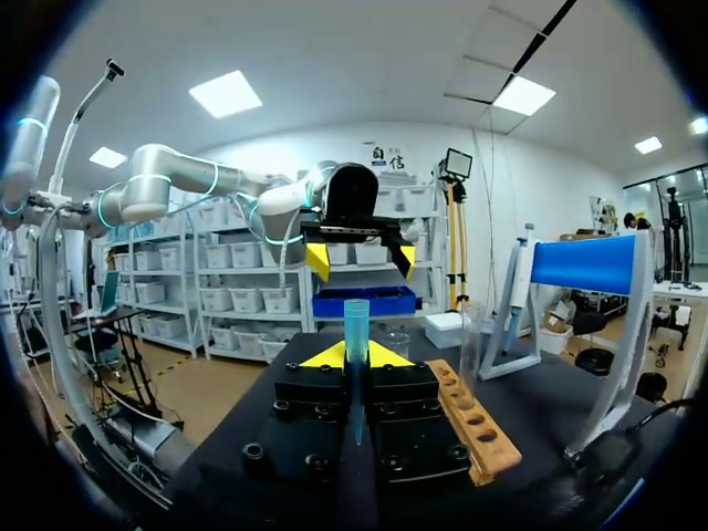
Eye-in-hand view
Question: Please estimate how far the point at (270,257) lies from the point at (263,138). [centimetres]
Answer: About 162 centimetres apart.

Question: Please estimate how far the point at (194,224) lies from the point at (370,280). [centimetres]
Answer: About 199 centimetres apart.

Question: Please estimate how far the point at (310,164) lies from the point at (500,187). [centimetres]
Answer: About 233 centimetres apart.

Question: The point at (429,139) nearer to the lens than the point at (270,257)? Return a boolean.
Answer: False

Question: Quick one: depth of the point at (500,187)? [centimetres]
Answer: Close to 243 centimetres.

